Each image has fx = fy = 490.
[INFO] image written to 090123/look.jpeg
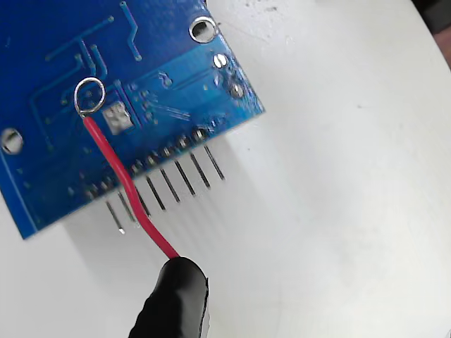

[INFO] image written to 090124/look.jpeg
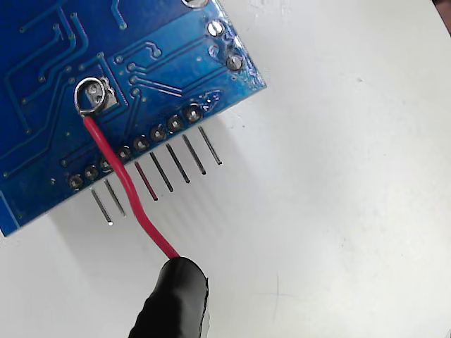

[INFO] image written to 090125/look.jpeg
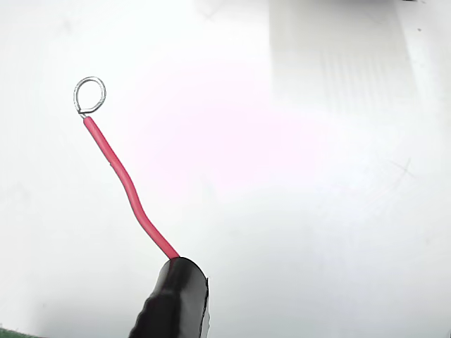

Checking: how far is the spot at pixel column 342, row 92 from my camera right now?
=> 11.2 inches
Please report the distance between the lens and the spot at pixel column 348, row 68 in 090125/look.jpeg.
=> 11.5 inches
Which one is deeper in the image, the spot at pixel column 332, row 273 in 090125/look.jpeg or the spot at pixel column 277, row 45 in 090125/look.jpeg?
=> the spot at pixel column 277, row 45 in 090125/look.jpeg
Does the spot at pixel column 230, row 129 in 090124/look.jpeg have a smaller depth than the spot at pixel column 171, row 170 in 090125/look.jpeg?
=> yes
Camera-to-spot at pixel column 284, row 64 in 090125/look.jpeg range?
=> 11.6 inches
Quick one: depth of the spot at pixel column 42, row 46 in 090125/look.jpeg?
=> 13.0 inches
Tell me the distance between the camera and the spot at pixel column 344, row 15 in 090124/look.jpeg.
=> 8.2 inches
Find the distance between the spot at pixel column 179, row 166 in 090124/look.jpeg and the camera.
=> 8.3 inches
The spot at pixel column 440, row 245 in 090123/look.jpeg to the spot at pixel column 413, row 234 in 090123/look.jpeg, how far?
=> 0.7 inches
